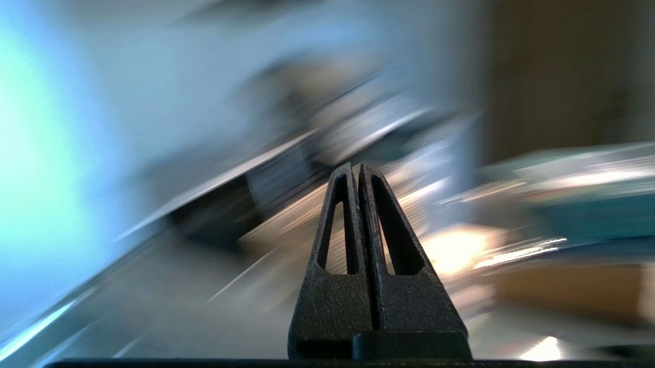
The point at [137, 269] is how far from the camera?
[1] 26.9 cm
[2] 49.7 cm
2
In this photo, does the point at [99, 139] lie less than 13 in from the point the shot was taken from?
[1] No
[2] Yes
1
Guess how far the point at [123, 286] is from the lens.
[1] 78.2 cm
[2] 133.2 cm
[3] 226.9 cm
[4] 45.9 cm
4
